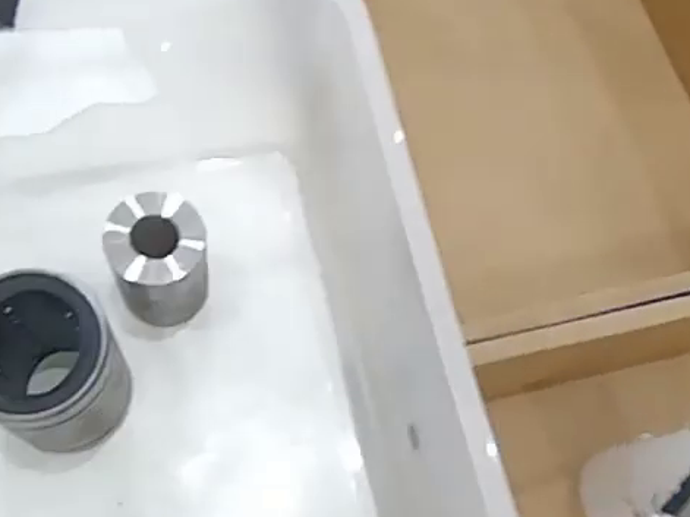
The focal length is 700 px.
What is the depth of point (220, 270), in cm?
31.2
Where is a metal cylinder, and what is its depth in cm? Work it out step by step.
Pixel: (151, 236)
Endpoints: (107, 259), (207, 259)
Span in pixels = 207 − 107 = 100 px
Real span ≈ 3.7 cm
Distance from the camera = focal length × real span ÷ span in pixels = 700 × 3.7 ÷ 100 = 25.9 cm
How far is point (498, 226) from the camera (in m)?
0.33
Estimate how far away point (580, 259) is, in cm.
32.8
